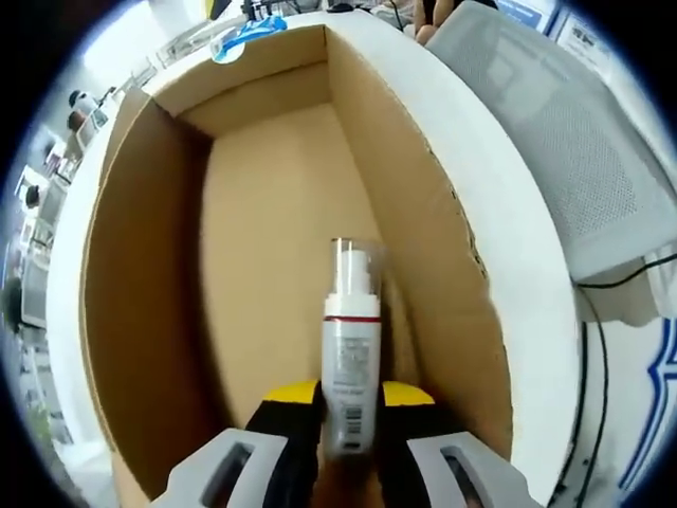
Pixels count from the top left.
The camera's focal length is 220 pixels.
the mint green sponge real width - can't see any mint green sponge
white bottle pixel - (x=351, y=365)
